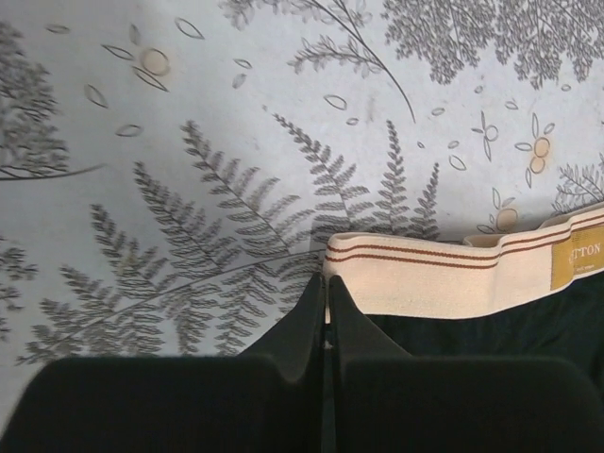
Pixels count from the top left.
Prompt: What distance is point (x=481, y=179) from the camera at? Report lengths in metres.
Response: 0.170m

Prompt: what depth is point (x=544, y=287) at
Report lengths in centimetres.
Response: 18.4cm

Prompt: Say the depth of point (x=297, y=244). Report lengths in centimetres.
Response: 15.0cm

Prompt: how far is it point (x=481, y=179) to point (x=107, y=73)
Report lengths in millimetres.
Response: 144mm

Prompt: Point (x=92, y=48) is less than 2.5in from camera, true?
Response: No

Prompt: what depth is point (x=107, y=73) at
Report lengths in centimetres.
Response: 12.0cm

